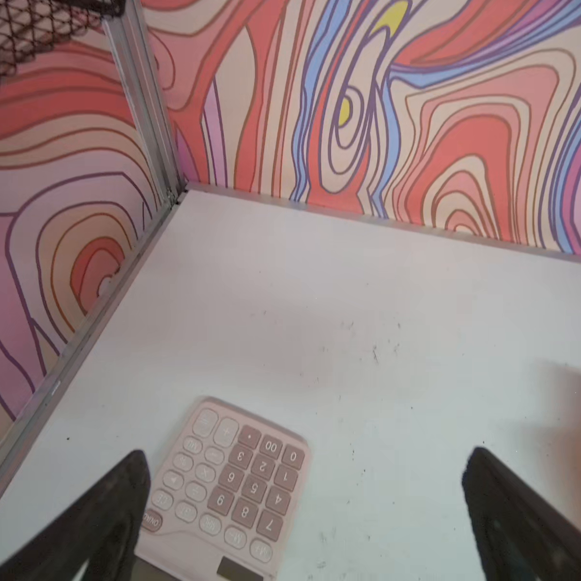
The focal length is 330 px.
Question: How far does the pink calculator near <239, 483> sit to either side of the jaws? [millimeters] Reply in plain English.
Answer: Just about 52 mm left.

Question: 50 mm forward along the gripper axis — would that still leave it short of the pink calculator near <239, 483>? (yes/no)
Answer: yes

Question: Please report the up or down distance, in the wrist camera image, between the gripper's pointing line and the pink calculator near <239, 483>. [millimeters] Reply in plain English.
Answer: Shift 172 mm down to line up.

